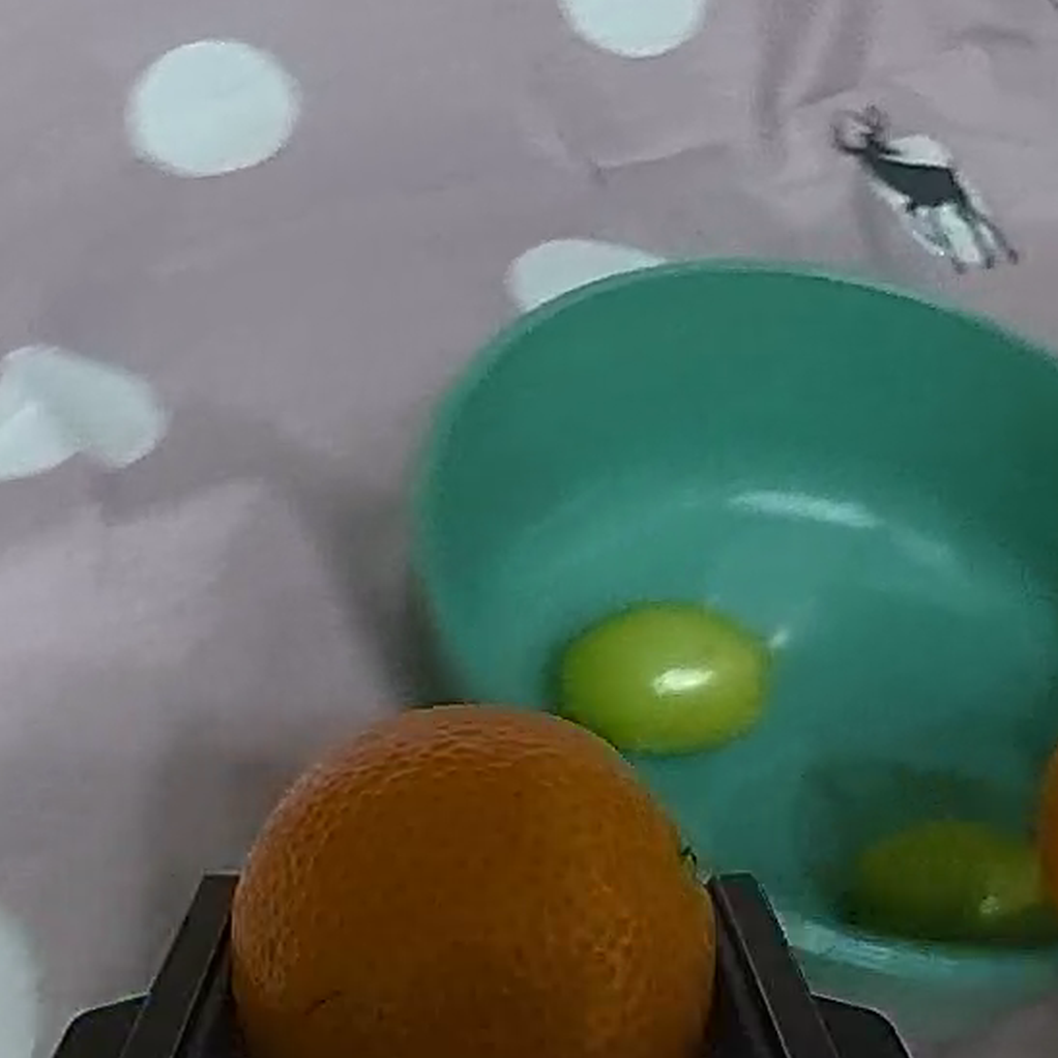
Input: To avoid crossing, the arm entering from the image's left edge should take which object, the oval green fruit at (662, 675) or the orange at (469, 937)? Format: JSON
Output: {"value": "the orange"}
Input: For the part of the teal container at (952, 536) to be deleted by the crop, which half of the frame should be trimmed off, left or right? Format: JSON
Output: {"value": "right"}
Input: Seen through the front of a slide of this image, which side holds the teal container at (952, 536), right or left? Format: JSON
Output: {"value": "right"}
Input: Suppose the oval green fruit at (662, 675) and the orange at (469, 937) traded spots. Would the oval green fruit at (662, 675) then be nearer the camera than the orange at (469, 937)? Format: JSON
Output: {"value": "yes"}
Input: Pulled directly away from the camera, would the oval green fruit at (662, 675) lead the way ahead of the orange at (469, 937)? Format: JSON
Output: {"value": "yes"}
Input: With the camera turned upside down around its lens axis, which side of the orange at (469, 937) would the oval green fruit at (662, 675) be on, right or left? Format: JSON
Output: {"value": "left"}
